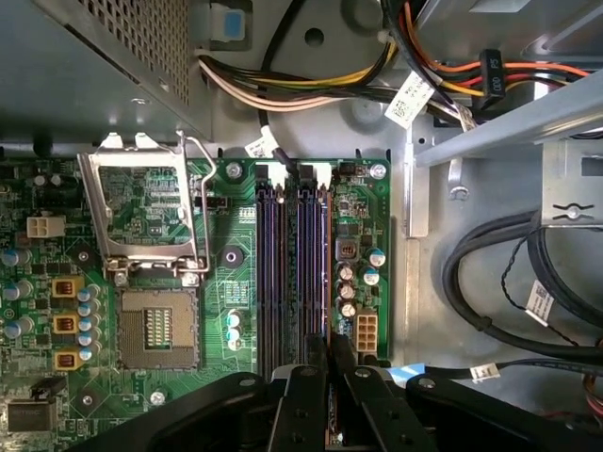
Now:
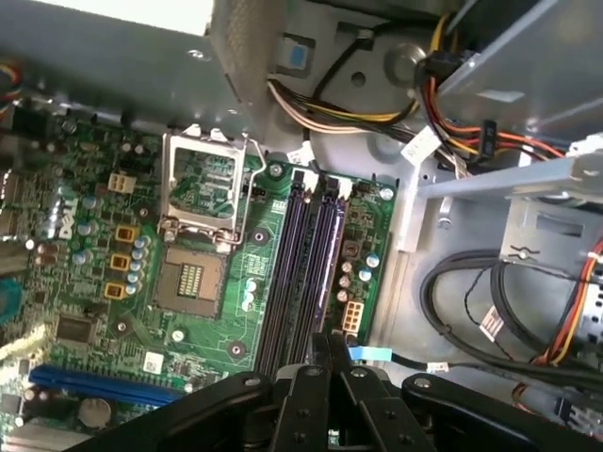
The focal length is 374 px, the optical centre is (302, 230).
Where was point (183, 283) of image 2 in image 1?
[150, 333]
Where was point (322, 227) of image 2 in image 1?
[306, 229]
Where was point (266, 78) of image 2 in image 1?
[193, 56]
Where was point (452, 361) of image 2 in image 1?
[501, 360]
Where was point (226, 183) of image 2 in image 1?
[176, 199]
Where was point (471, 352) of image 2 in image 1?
[522, 345]
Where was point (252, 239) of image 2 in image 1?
[224, 261]
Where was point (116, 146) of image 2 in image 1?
[31, 182]
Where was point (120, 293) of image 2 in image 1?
[73, 362]
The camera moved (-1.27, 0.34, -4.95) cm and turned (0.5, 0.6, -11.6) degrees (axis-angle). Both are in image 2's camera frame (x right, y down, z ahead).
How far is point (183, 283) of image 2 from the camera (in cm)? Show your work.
In image 1: (150, 333)
Lens distortion: small
Without the rotation = (150, 333) rotated by (-0.5, -0.6, 11.6) degrees = (127, 304)
Disparity in x = 127 - 183 = -56 px
Pixels from centre = 127 - 302 = -175 px
Depth = (focal length * move right - pixels from centre * move ahead) / disparity = (374 * (-1.27) - (-175) * (-4.95)) / (-56) = (-474.98 - 866.25) / (-56) = -1341.23 / (-56) = 24.0 cm
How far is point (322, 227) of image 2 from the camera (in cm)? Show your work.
In image 1: (306, 229)
Lens distortion: small
Without the rotation = (306, 229) rotated by (-0.5, -0.6, 11.6) degrees = (302, 233)
Disparity in x = 302 - 322 = -20 px
Pixels from centre = 302 - 302 = 0 px
Depth = (focal length * move right - pixels from centre * move ahead) / disparity = (374 * (-1.27) - 0 * (-4.95)) / (-20) = (-474.98 - 0) / (-20) = -474.98 / (-20) = 23.7 cm
